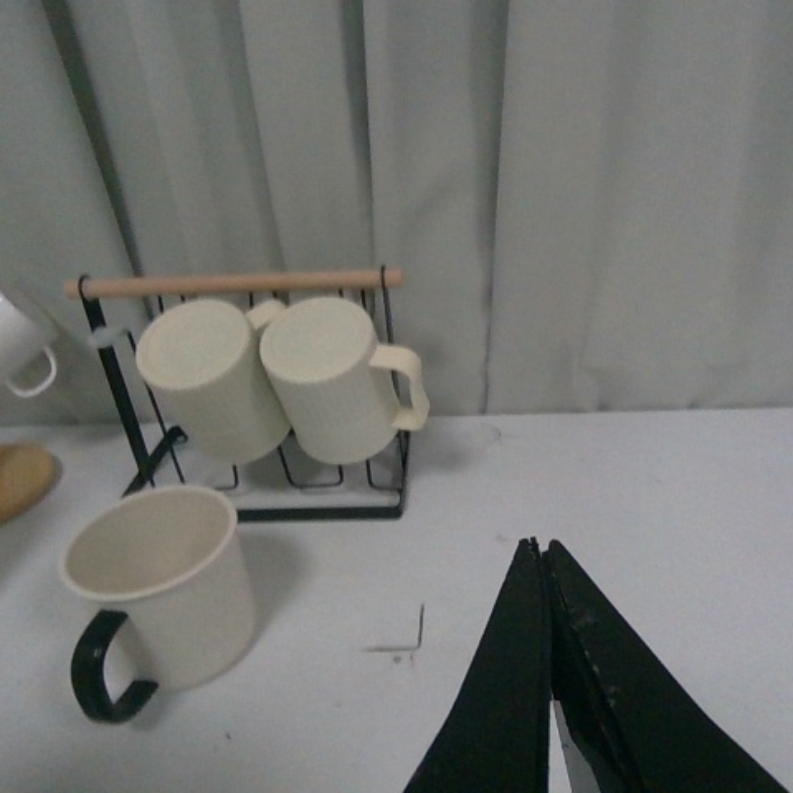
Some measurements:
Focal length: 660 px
Q: Could you tell me the width of the cup at 156,565?
A: 74 centimeters B: 8 centimeters C: 17 centimeters D: 36 centimeters
A: B
